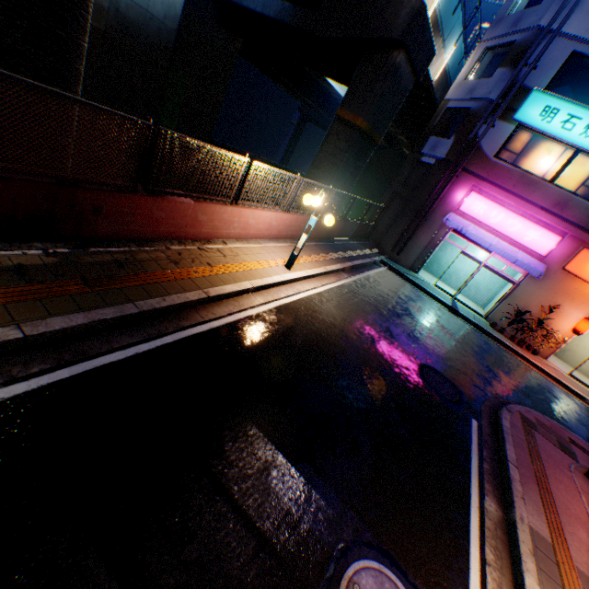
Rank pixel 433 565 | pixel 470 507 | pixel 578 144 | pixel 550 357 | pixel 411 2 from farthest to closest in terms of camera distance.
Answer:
pixel 550 357
pixel 578 144
pixel 411 2
pixel 470 507
pixel 433 565

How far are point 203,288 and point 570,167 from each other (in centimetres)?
1740

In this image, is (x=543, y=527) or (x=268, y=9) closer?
(x=543, y=527)

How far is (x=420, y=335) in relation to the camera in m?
10.0

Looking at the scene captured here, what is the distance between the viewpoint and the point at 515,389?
10.1 metres

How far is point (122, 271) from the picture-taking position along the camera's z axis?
5086 millimetres

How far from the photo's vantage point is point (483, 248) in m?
15.6

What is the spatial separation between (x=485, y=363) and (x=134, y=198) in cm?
1213

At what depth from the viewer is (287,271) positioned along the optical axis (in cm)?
859

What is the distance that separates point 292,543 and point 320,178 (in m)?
14.2

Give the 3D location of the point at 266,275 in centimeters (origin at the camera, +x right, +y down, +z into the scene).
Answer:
(-73, -49, 766)

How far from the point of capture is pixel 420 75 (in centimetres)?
1402

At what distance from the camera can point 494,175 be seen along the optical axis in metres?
14.5

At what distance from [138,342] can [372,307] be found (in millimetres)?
7556

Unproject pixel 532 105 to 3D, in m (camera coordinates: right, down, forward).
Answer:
(10.79, -8.58, 13.36)

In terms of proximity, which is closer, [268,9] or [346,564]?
[346,564]

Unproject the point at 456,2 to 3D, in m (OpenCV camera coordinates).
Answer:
(7.73, -13.91, 14.02)

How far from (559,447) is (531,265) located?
964 centimetres

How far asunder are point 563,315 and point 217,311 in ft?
55.2

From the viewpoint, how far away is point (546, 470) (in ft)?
20.7

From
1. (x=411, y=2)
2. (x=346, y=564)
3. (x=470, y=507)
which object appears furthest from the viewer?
(x=411, y=2)

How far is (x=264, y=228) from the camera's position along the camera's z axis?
9336 millimetres

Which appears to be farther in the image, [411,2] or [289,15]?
[289,15]
